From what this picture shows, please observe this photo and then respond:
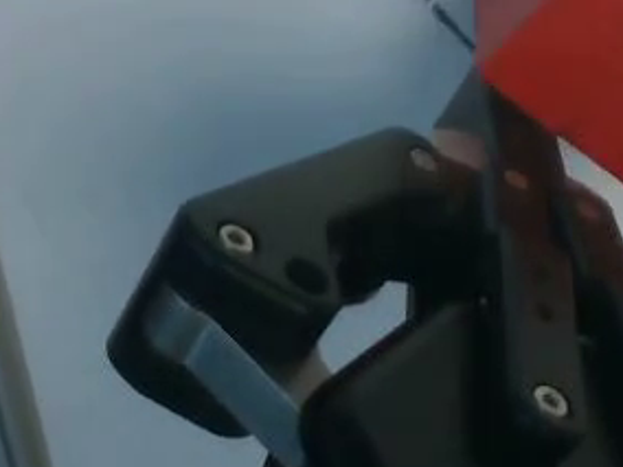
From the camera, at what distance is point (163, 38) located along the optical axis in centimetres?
29.6

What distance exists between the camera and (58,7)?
29.5cm

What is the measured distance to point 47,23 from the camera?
0.297 m

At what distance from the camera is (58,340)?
347 mm

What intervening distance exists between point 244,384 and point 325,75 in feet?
0.503

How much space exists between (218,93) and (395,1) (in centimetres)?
4.6

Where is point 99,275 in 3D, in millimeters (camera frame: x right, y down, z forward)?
(-53, 10, 334)

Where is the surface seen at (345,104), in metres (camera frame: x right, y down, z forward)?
(0.008, -0.029, 0.300)

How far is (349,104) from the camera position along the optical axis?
0.984ft

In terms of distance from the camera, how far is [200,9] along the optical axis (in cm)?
29.1

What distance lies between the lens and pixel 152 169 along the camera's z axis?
1.034 ft

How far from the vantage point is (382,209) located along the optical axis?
7.11 inches

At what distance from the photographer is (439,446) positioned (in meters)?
0.141

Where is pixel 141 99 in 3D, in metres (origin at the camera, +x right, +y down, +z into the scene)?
(-0.038, -0.030, 0.305)
